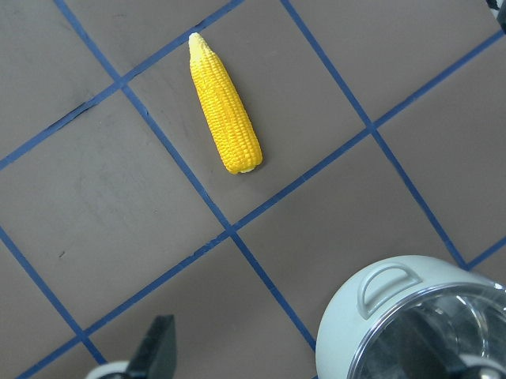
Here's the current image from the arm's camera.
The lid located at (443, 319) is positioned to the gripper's right.
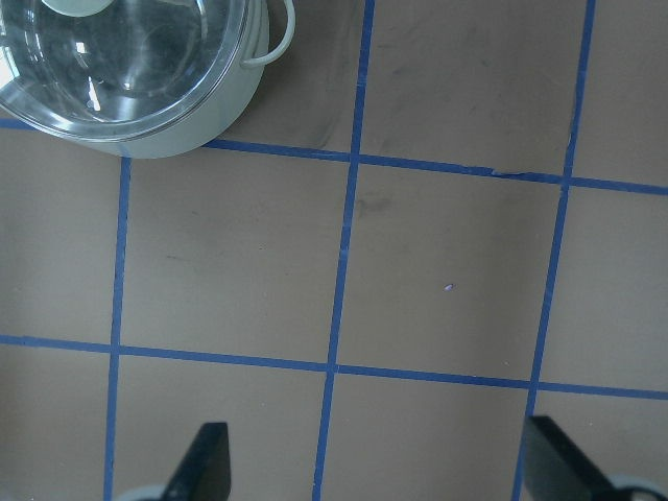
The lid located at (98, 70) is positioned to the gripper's left.
